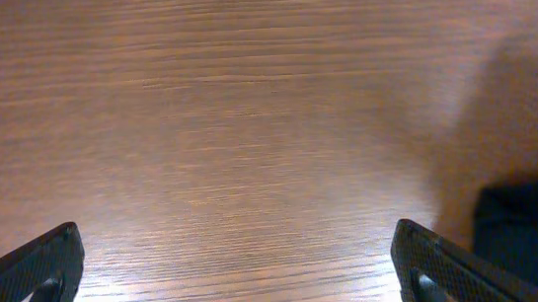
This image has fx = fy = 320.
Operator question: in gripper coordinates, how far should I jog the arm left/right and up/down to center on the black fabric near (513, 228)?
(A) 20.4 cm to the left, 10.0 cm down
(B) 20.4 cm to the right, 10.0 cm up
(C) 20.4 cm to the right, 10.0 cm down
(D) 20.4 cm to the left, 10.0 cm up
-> (C)
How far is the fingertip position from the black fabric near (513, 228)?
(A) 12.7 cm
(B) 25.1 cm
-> (B)
